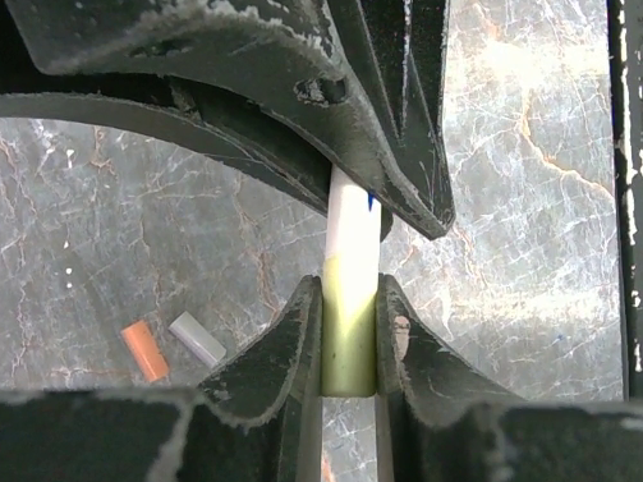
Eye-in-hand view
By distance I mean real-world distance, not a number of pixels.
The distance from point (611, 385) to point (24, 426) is 0.32 m.
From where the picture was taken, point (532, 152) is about 0.29 m away.
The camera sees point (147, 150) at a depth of 0.29 m.
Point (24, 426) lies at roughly 0.04 m from the camera.
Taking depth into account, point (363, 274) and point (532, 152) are 0.20 m apart.
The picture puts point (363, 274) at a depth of 0.12 m.
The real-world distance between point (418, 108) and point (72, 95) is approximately 0.08 m.
